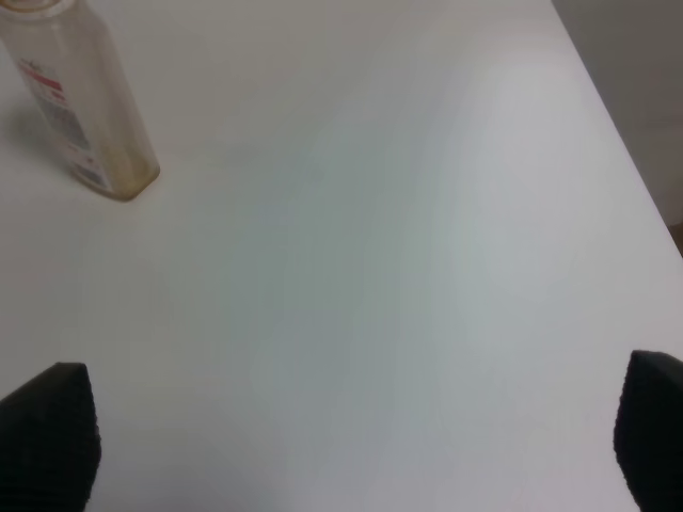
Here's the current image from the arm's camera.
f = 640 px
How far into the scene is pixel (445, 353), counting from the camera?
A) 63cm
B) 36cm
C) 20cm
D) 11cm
B

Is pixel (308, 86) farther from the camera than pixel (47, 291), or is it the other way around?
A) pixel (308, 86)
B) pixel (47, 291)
A

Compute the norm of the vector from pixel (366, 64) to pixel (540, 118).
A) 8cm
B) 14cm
B

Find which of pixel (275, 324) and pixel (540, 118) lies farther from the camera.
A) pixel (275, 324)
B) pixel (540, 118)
B

